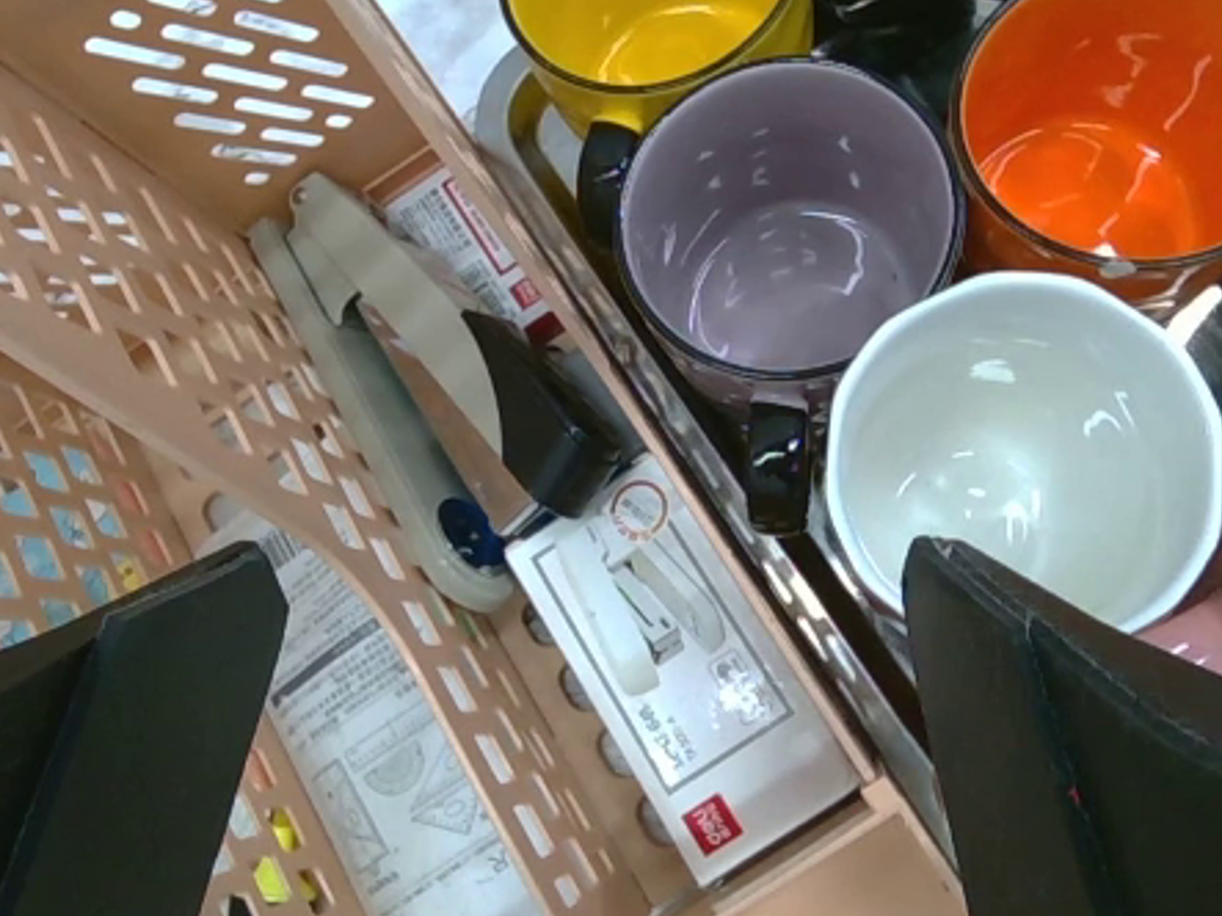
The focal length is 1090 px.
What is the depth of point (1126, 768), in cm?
8.3
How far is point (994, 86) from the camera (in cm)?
30.0
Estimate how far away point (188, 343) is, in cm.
25.7
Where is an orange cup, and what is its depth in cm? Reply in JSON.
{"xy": [1143, 106], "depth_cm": 31.9}
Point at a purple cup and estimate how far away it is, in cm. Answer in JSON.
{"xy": [793, 197], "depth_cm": 34.3}
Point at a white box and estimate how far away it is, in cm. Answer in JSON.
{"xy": [732, 749], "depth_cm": 29.3}
